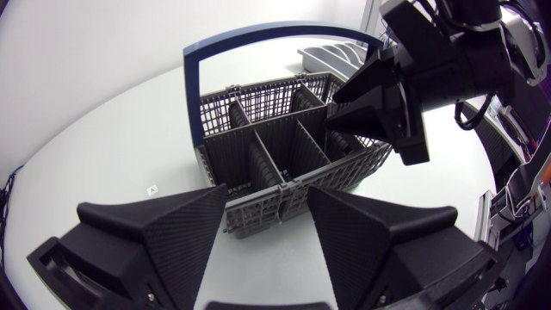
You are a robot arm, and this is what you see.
> Who's closer to the camera, point (281, 50) or point (299, 156)? Format: JSON
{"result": "point (299, 156)"}
> Tell me whether the cutlery basket at (275, 148) is closer to the camera than point (343, 65). Format: JSON
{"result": true}
> depth from camera for point (175, 89)
(Unit: mm) Format: JSON
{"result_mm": 447}
> please estimate depth for point (188, 294)
(Unit: mm) Format: JSON
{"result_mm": 55}
> depth from camera for point (275, 279)
(Unit: mm) Format: JSON
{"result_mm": 191}
> Point (261, 143) is how far from the camera in mm? Format: JSON
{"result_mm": 191}
> Determine the distance from the cutlery basket at (275, 148) to point (343, 65). (Unit: mm) Format: JSON
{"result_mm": 393}
> How much is the distance from point (281, 50) to point (275, 279) in mm? Format: JSON
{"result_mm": 656}
